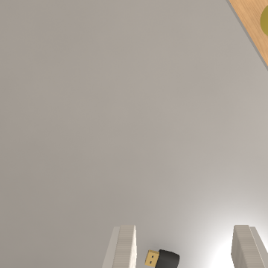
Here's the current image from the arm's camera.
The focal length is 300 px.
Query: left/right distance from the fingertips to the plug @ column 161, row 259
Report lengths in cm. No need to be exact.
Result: I'd say 1 cm to the left.
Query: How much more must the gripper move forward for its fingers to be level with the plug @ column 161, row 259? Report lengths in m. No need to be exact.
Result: That'd be 0.07 m.
